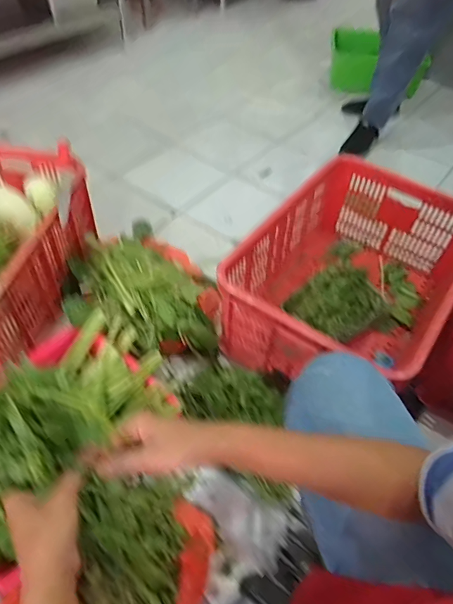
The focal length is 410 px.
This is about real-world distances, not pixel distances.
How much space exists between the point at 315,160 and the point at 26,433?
1.629m

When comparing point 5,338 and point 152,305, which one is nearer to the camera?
point 5,338

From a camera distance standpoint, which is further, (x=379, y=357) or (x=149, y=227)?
(x=149, y=227)

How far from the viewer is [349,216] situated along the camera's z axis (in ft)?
4.181

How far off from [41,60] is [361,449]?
90.53 inches

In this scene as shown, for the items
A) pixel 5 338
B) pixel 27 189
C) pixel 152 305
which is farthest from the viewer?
pixel 27 189

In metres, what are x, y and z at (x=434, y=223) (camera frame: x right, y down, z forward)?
(0.562, -0.211, 1.123)

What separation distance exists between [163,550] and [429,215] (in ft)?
3.400

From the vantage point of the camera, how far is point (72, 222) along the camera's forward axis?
1.054 m

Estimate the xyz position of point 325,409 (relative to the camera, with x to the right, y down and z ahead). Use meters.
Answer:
(0.119, 0.129, 0.489)

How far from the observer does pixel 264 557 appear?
2.366ft

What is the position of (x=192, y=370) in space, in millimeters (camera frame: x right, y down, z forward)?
(-82, 167, 995)

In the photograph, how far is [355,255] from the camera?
1.309m

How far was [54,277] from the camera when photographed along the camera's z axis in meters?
1.021

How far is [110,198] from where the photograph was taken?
1.537 metres

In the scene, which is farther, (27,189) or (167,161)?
(167,161)

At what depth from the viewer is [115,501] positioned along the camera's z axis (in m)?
0.375

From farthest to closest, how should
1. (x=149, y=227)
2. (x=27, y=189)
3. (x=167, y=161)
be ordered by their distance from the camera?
(x=167, y=161)
(x=149, y=227)
(x=27, y=189)

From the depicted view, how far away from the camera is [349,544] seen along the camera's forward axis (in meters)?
0.440

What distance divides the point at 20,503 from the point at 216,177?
131.0cm

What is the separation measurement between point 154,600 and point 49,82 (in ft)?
7.323

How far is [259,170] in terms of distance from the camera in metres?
1.491

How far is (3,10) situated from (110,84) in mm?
579
